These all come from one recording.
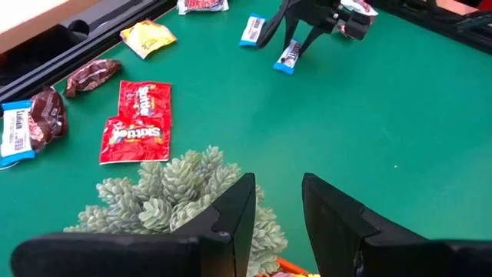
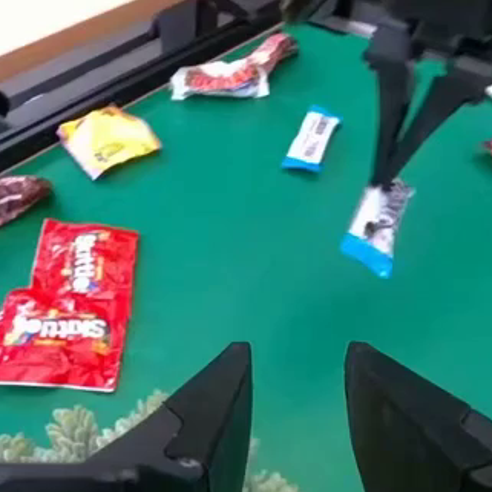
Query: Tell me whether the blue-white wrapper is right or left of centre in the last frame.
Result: right
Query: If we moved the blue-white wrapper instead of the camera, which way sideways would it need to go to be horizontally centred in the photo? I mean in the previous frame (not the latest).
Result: right
